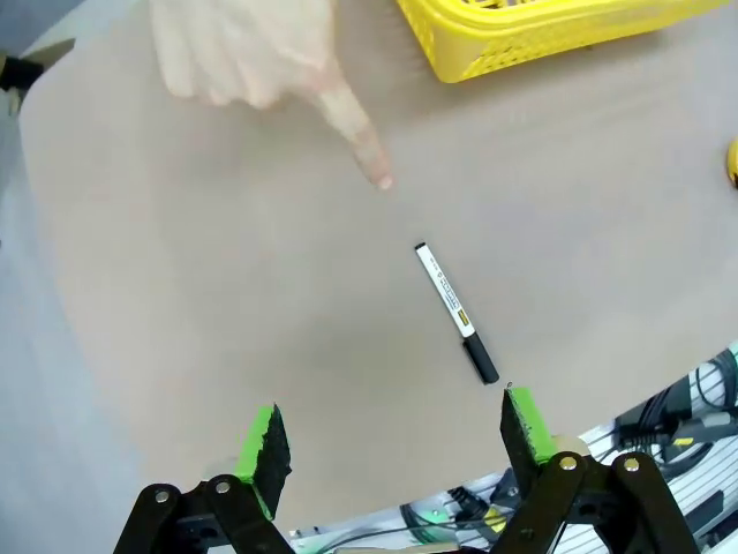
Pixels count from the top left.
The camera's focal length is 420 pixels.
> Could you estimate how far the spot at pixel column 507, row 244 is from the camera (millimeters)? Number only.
346
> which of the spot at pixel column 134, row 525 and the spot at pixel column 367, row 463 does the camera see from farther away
spot at pixel column 367, row 463
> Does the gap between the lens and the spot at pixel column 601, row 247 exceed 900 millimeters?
No.
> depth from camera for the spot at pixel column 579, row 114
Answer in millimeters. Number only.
328
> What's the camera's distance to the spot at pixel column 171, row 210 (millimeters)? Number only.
358
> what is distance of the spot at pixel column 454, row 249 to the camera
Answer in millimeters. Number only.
349
